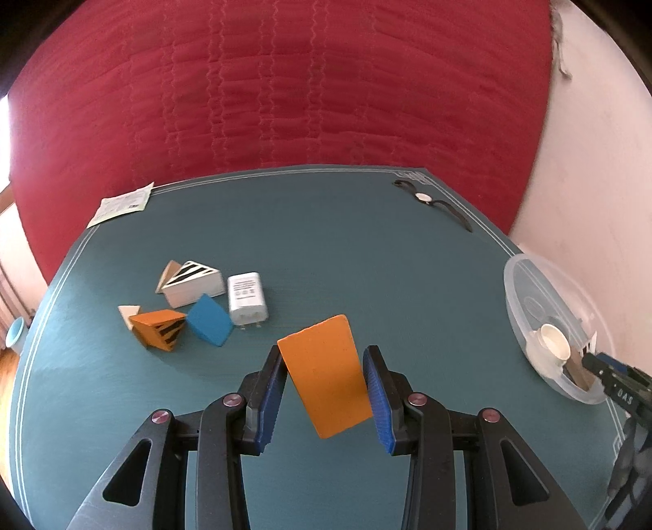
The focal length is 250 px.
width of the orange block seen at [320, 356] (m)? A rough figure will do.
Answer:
About 0.03 metres, judging by the image.
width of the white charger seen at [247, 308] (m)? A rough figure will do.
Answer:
About 0.03 metres, judging by the image.
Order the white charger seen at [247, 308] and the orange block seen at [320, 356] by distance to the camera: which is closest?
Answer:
It's the orange block.
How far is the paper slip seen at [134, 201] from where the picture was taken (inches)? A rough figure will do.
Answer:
It's roughly 14 inches from the lens.
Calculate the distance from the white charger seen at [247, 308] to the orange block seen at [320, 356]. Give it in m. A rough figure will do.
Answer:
Around 0.12 metres, point to point.
